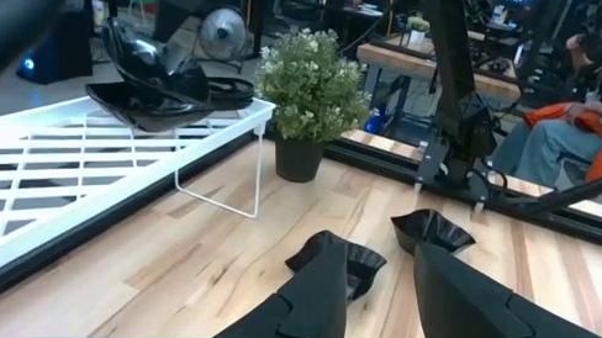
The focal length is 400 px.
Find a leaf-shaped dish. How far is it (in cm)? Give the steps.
Pixel: (422, 226)
Edge pixels: (395, 231), (465, 231)
Span in pixels = 465 - 395 = 70 px
True span ~ 9.0 cm
Depth = focal length * true span / span in pixels = 400 * 9.0 / 70 = 51.4 cm
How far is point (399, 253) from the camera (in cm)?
50.8
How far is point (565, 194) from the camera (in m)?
0.62
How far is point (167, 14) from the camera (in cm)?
37.6
